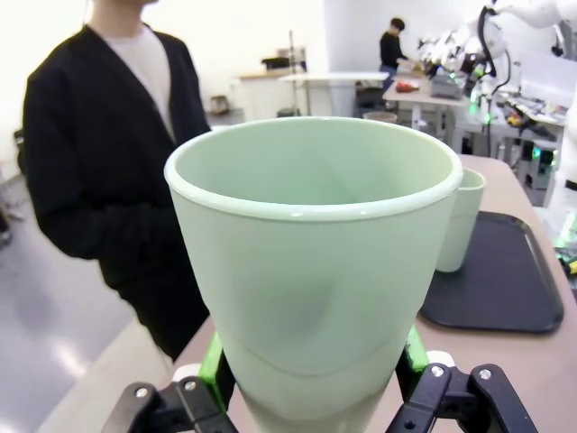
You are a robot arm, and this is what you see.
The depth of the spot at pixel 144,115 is 51.6 cm.
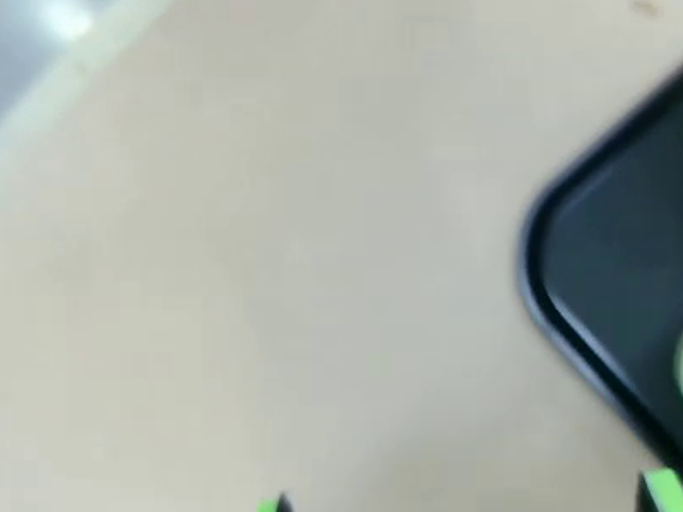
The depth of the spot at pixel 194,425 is 36.9 cm.
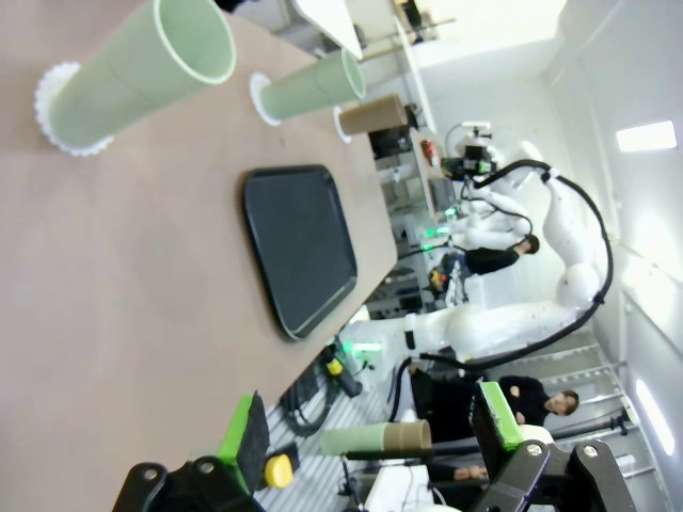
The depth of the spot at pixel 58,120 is 25.0 cm.
